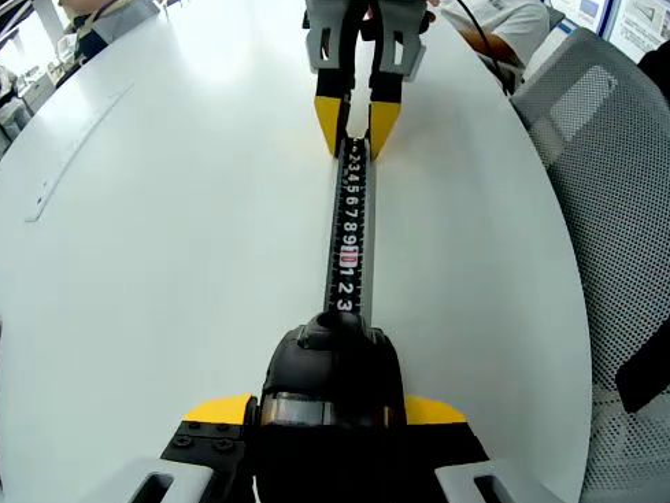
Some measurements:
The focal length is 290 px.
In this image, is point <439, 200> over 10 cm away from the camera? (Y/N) Y
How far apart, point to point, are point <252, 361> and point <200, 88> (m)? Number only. 0.35
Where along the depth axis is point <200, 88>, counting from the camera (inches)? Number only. 12
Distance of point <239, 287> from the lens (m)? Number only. 0.18
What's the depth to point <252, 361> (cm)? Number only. 16
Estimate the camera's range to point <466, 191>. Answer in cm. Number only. 22
